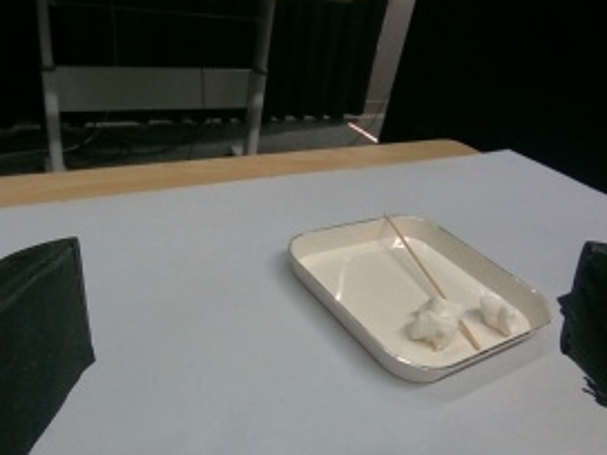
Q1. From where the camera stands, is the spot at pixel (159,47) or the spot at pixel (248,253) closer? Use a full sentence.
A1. When the spot at pixel (159,47) and the spot at pixel (248,253) are compared by distance to the camera, the closer is the spot at pixel (248,253).

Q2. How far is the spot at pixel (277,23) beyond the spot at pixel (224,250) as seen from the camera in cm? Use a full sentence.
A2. Subtracting the depth of the spot at pixel (224,250) from that of the spot at pixel (277,23) gives 188.0cm.

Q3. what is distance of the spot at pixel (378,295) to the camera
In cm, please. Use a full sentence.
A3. The depth at the spot at pixel (378,295) is 35.0cm.

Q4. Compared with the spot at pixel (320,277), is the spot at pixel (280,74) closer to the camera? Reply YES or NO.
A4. NO

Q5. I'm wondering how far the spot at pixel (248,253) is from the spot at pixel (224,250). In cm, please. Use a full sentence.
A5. distance from the spot at pixel (224,250) to the spot at pixel (248,253) is roughly 1.9cm

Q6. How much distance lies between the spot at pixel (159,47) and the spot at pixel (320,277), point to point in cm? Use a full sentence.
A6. Measured point to point, the spot at pixel (159,47) and the spot at pixel (320,277) are 165.0cm apart.

